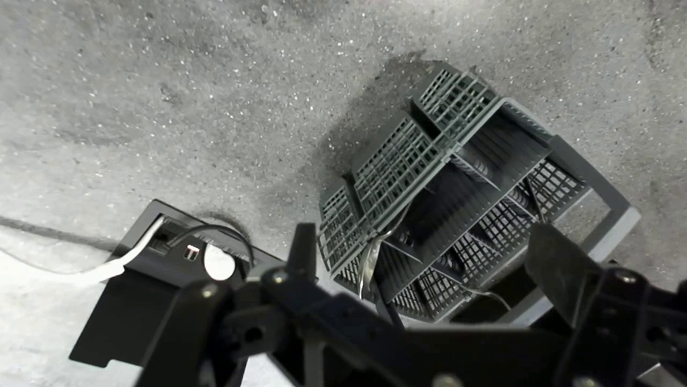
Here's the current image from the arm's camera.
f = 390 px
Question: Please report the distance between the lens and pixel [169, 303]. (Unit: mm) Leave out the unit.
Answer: 483

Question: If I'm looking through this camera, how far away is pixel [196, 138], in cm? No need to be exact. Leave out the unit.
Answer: 39

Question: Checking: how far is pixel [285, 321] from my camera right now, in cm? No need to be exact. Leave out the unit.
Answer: 11

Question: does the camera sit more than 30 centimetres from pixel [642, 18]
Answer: yes

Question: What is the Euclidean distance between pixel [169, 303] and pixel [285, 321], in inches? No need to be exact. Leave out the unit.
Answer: 17

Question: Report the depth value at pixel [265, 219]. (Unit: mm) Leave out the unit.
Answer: 456

